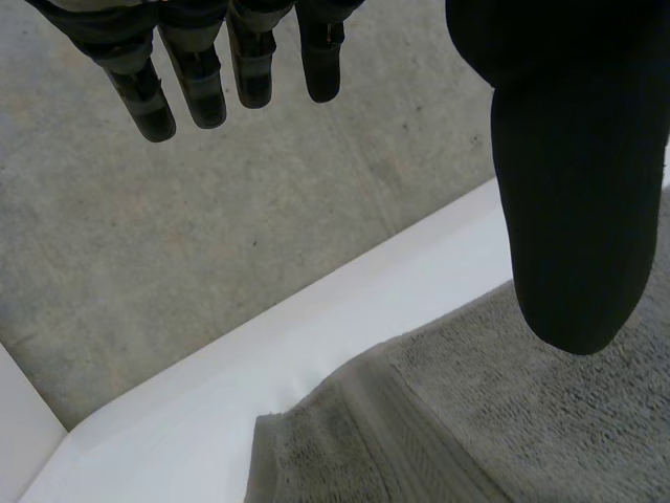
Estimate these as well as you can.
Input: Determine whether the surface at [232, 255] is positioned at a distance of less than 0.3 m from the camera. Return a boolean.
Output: false
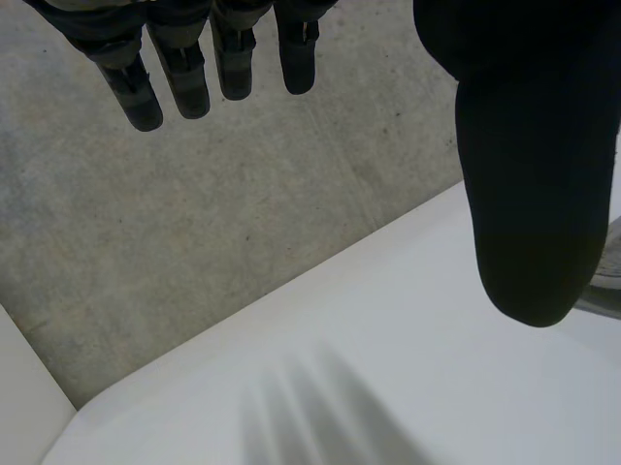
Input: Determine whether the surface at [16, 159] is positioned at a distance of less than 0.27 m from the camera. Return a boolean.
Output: false
